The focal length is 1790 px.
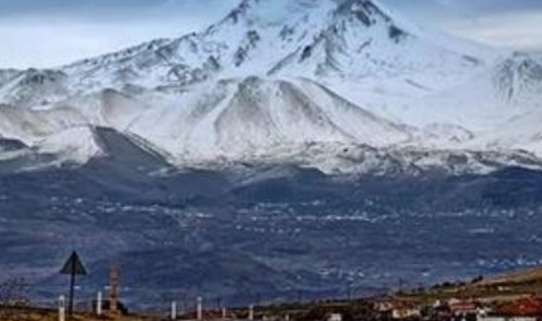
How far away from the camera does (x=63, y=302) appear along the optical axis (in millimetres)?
47700

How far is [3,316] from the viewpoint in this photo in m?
45.7

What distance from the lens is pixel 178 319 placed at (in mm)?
73241

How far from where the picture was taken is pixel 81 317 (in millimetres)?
54860

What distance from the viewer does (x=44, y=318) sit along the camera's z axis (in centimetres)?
4821

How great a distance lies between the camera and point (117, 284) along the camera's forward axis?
70050mm

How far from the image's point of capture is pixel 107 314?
6129 cm
